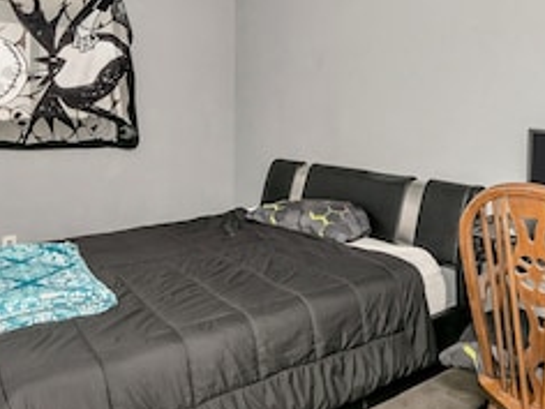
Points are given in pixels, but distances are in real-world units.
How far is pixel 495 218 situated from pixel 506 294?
21 cm

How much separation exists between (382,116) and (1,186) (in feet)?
7.76

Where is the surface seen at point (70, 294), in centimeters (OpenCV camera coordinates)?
(-73, 30, 212)

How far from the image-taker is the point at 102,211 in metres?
3.95

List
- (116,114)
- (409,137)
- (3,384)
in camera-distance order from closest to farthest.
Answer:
1. (3,384)
2. (409,137)
3. (116,114)

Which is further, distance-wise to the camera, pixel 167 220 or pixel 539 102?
pixel 167 220

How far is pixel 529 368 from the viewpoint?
159cm

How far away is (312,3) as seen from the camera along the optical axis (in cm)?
369

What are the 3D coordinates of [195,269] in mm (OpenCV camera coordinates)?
(-340, 260, 2574)

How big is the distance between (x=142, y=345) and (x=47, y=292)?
0.49 meters

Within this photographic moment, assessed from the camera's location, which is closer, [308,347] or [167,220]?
[308,347]

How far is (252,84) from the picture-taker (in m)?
4.28

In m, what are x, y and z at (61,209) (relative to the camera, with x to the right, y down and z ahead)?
(-1.38, 0.00, 3.76)

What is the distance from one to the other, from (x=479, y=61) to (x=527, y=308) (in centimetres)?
168

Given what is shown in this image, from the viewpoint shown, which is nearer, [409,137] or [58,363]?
[58,363]

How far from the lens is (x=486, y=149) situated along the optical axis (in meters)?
2.88

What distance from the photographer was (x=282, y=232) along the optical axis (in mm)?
3144

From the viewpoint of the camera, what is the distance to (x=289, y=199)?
146 inches

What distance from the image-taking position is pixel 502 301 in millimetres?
1604

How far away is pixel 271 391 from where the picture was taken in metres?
2.10

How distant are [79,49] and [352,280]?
2.35 metres

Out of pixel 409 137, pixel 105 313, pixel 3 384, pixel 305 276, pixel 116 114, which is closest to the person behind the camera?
pixel 3 384

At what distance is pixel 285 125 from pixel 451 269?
171 cm
